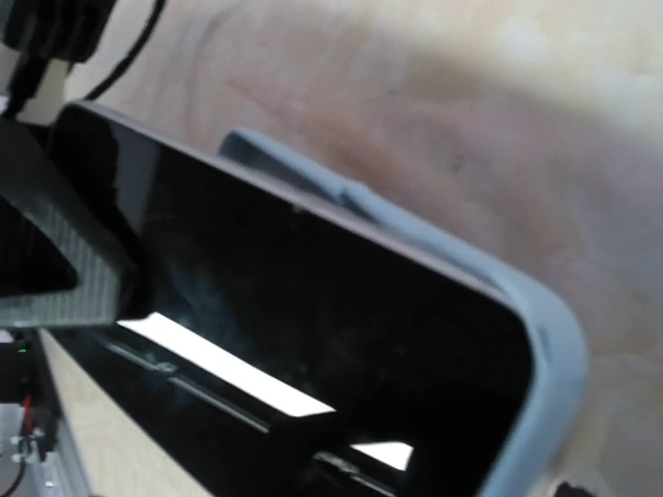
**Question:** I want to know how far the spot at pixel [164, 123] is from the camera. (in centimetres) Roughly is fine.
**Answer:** 30 centimetres

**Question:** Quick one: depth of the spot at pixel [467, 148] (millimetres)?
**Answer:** 141 millimetres

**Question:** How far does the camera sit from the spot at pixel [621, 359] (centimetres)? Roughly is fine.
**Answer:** 10 centimetres

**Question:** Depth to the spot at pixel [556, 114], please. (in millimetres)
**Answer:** 121 millimetres

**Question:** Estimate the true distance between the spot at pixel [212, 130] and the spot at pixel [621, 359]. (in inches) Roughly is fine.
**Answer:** 8 inches

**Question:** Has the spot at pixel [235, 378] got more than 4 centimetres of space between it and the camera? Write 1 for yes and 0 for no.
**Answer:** 1

